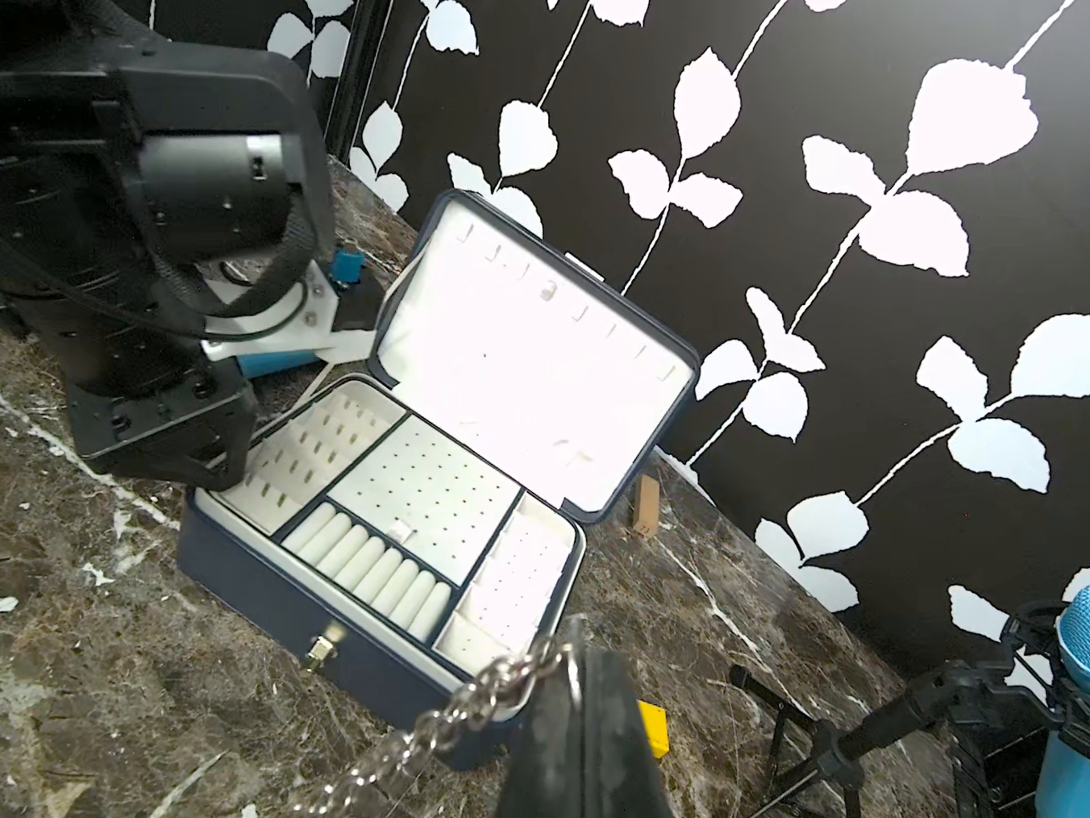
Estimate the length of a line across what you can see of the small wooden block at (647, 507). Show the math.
Actual size ≈ 6.6 cm
Opposite edges: (643, 535), (652, 476)
Size in pixels = √((652 - 643)² + (535 - 476)²) = 60 px
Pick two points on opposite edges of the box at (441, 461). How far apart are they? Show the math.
Actual size ≈ 21.7 cm
Opposite edges: (334, 382), (579, 564)
Size in pixels = √((579 - 334)² + (564 - 382)²) = 305 px
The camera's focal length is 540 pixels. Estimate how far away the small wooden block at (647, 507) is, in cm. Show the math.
Distance = focal length · actual size / size in pixels = 540 · 6.6 / 60 = 59.4 cm
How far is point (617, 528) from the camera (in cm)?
56.2
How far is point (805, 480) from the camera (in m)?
0.640
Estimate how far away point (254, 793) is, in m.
0.284
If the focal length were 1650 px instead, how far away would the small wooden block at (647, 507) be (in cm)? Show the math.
Distance = focal length · actual size / size in pixels = 1650 · 6.6 / 60 = 181.5 cm
